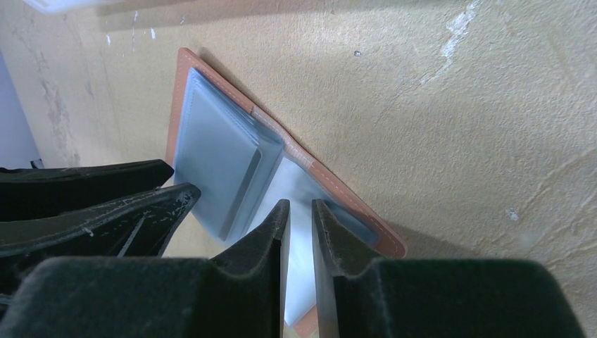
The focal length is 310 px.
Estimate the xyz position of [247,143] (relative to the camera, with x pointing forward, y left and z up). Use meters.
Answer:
(0.150, 0.028, 0.015)

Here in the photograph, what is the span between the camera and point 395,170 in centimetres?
12.4

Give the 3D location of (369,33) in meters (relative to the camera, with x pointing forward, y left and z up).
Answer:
(0.113, -0.024, 0.052)

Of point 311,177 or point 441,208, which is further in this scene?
point 311,177

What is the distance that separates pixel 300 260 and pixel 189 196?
0.252 feet

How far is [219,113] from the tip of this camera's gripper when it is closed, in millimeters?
62

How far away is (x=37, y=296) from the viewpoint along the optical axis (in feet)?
0.10

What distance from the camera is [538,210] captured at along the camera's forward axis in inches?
3.81

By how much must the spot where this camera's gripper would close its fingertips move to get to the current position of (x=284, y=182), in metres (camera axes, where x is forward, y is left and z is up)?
(0.013, 0.009, 0.011)

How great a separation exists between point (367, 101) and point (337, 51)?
24 millimetres

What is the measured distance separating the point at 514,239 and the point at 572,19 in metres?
0.07

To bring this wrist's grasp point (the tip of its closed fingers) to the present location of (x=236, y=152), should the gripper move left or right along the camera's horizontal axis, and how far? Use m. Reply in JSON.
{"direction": "left", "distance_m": 0.033}

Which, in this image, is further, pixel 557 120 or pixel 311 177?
pixel 311 177

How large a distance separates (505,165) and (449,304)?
86 millimetres

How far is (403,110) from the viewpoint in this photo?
4.48 inches

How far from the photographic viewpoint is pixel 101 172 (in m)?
0.17

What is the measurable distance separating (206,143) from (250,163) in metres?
0.04

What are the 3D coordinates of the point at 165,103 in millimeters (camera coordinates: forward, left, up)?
(218, 100, 51)

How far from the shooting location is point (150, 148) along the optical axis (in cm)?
25.6

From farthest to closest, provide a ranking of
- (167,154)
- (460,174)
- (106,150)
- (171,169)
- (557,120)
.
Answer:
(106,150) > (167,154) > (171,169) > (460,174) > (557,120)

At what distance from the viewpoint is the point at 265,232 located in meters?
0.10

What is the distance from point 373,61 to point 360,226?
72 millimetres

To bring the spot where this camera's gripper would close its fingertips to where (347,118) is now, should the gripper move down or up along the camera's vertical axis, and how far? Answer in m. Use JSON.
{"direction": "up", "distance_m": 0.039}

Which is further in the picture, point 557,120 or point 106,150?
point 106,150

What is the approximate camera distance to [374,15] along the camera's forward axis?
4.30 inches

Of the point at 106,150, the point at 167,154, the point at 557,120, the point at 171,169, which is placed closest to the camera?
the point at 557,120

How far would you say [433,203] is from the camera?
0.12 m
